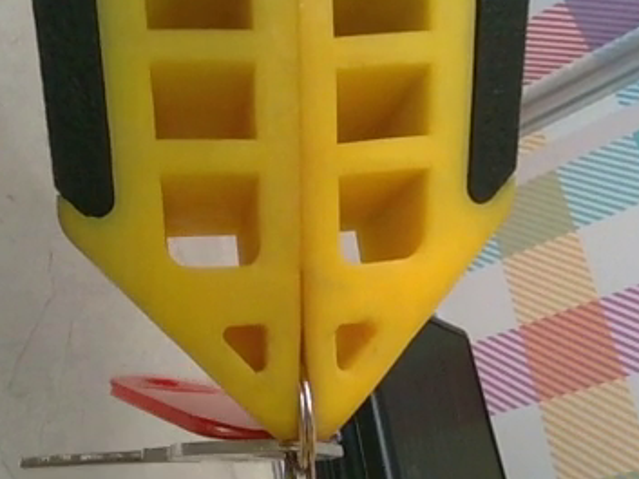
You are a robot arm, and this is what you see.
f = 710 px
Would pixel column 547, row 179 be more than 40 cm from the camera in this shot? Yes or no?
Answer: Yes.
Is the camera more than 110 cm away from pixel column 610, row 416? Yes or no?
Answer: No.
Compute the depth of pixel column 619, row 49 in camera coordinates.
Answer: Around 81.3 cm.
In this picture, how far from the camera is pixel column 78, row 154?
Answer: About 7.3 cm from the camera.
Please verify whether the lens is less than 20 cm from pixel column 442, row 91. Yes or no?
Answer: Yes.
